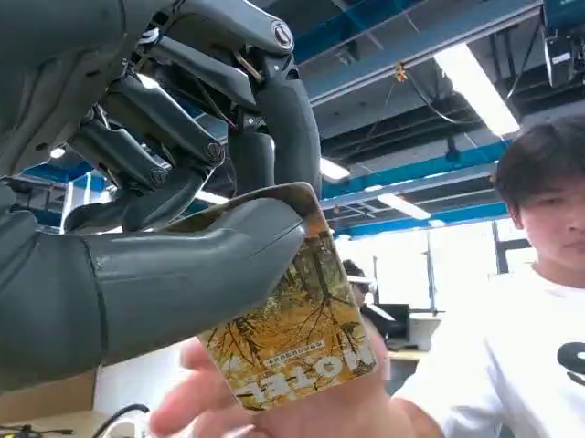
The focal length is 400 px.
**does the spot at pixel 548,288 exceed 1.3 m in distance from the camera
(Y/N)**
N

